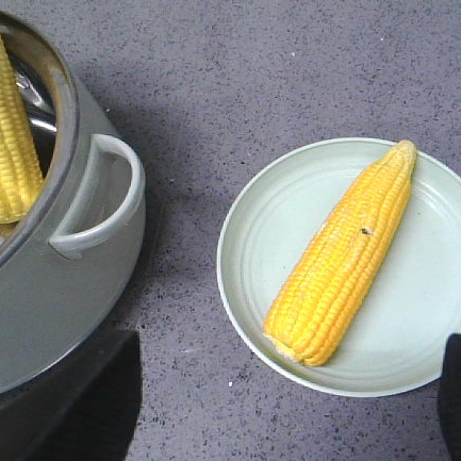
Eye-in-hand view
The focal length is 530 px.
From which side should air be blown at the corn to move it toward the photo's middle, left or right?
right
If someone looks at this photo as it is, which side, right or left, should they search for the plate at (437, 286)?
right
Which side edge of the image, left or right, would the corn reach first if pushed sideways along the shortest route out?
right
